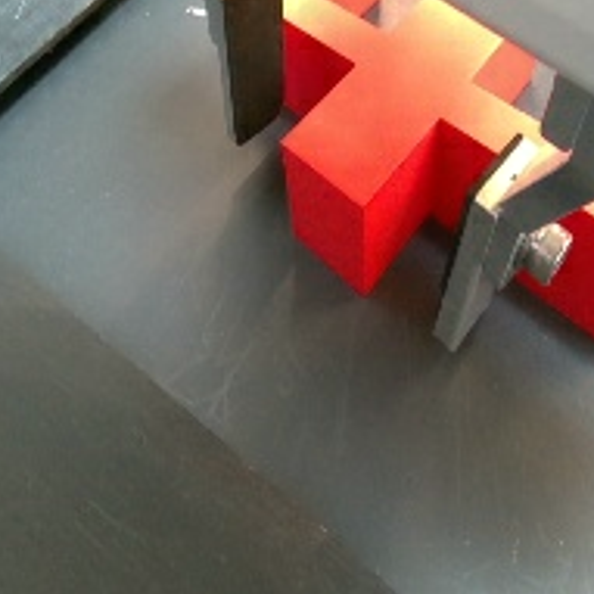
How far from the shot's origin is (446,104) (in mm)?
135

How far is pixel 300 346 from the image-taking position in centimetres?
14.1

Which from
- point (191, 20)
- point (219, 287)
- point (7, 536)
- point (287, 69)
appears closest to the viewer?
point (7, 536)

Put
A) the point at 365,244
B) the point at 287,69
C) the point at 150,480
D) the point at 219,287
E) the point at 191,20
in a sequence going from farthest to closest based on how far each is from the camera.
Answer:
the point at 191,20
the point at 287,69
the point at 219,287
the point at 365,244
the point at 150,480

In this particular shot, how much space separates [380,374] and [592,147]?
6.9 cm

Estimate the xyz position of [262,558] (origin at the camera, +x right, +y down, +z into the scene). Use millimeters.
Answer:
(-7, 38, 93)

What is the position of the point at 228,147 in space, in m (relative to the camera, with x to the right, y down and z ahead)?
(-0.025, -0.041, 0.182)

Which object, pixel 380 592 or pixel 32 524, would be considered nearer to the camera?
pixel 32 524

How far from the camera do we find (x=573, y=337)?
13.2 cm

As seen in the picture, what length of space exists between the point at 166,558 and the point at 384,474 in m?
0.058

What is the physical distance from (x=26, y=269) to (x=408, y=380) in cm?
12.9

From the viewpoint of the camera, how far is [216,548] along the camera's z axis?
0.296 feet

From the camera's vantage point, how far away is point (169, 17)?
225 millimetres

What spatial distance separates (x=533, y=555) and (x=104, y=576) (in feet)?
0.300

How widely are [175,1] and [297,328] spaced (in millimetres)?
152

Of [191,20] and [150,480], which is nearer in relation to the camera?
[150,480]

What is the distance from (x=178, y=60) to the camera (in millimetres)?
210

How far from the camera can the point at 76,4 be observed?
0.714 ft

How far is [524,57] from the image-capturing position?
0.538 ft

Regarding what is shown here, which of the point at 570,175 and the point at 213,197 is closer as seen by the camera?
the point at 570,175

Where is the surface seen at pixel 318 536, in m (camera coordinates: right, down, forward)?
(0.005, 0.039, 0.106)

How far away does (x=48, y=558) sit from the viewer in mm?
75
